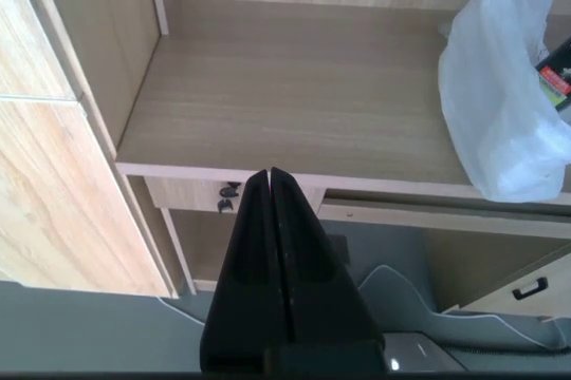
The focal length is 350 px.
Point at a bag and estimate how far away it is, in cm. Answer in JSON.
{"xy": [508, 128], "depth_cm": 41.2}
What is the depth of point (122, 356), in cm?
104.8
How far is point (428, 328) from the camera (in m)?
1.08
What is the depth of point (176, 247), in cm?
82.2
